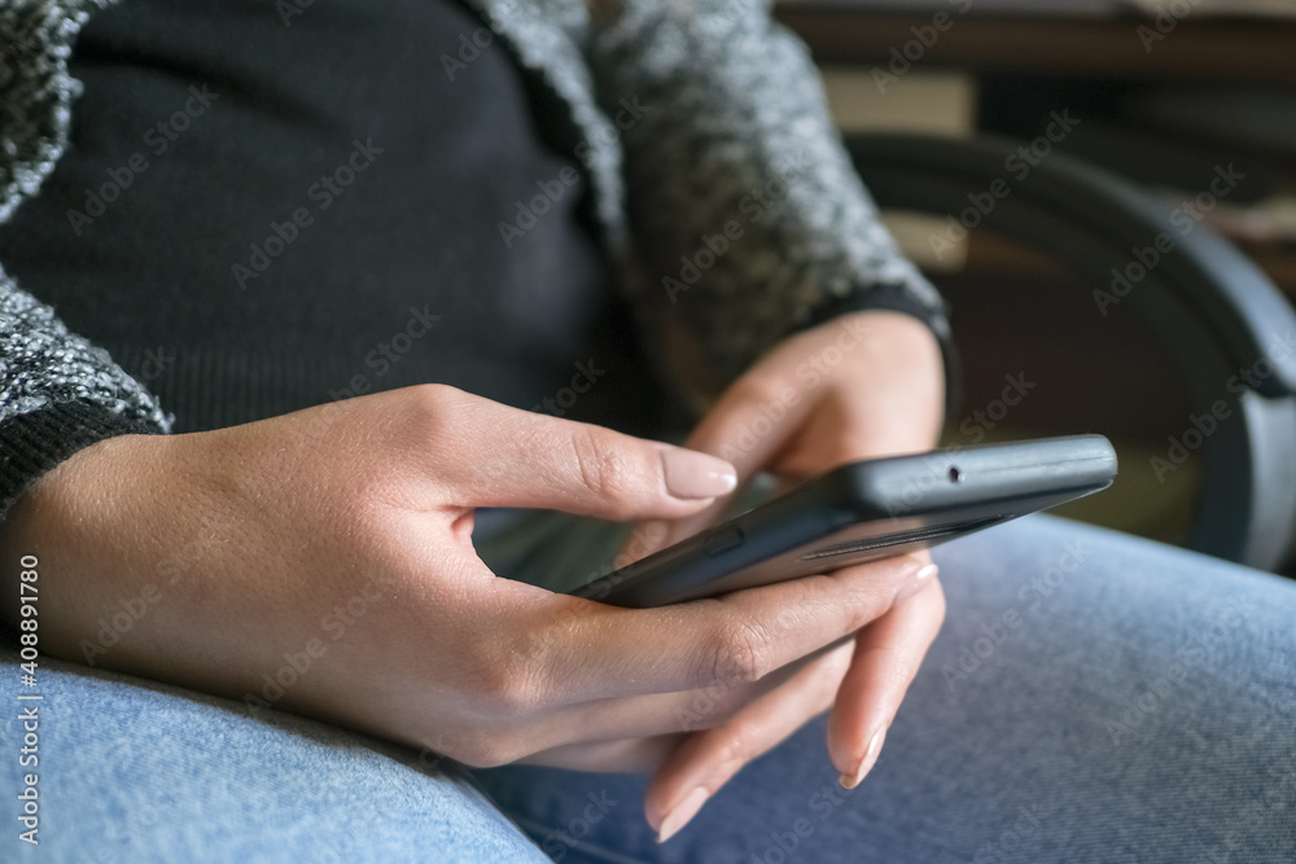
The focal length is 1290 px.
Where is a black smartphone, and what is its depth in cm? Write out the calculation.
Pixel: (867, 517)
Endpoints: (576, 595), (1112, 451)
Size in pixels = sqrt((1112 - 576)^2 + (595 - 451)^2) = 555 px
Real size ≈ 12.0 cm
Depth = focal length * real size / size in pixels = 1290 * 12.0 / 555 = 27.9 cm
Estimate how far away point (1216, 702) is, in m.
0.369
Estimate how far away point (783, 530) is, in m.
0.267
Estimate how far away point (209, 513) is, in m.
0.308
